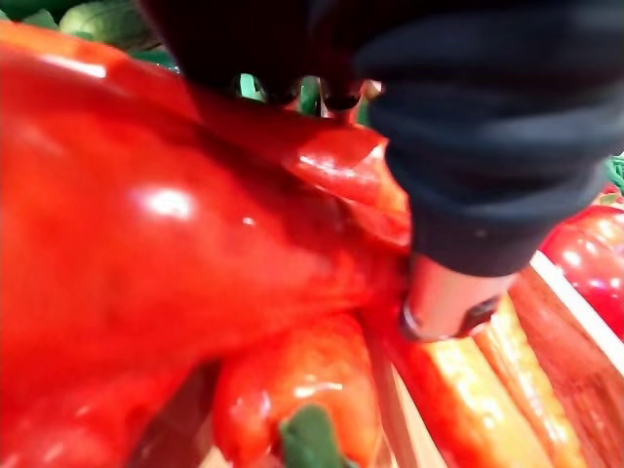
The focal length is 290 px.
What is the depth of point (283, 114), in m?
0.097
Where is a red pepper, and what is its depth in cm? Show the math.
Position in the image: (317, 363)
Endpoints: (215, 390), (374, 390)
Apparent size = 374 − 215 = 159 px
Actual size ≈ 4.5 cm
Distance = focal length × actual size / apparent size = 290 × 4.5 / 159 = 8.2 cm
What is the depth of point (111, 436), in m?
0.071
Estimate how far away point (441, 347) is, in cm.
9.6
